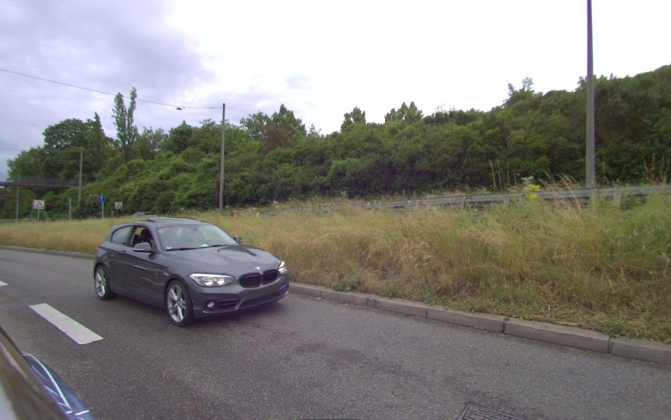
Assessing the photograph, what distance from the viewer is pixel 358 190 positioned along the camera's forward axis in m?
28.2

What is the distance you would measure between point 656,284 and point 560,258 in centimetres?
125

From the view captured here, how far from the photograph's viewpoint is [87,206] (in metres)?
49.6

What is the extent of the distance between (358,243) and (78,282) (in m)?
6.62

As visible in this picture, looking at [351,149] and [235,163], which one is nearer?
[351,149]

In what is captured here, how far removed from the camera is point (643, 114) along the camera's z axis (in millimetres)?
17844

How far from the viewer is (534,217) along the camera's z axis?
6.78 meters

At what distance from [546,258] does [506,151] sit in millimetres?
18644

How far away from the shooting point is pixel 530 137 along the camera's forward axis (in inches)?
801

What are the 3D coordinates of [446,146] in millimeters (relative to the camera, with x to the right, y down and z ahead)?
(7849, -4087, 23663)

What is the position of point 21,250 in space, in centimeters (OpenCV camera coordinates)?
(-1524, 201, 1717)

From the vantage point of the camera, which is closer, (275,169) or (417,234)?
(417,234)

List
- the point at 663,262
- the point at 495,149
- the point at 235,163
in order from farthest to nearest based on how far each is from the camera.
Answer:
the point at 235,163
the point at 495,149
the point at 663,262

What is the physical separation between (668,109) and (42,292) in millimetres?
26045

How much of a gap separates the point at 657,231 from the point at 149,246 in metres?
8.26

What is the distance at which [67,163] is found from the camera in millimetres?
70295

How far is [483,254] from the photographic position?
5.53m

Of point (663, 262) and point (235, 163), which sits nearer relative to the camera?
point (663, 262)

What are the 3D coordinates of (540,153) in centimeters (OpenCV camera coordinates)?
(1293, -330, 2144)

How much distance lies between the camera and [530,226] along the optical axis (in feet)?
21.0

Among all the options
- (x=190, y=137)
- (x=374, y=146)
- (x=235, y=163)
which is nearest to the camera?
(x=374, y=146)

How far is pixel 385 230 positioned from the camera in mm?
7979

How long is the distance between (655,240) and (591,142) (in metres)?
15.9
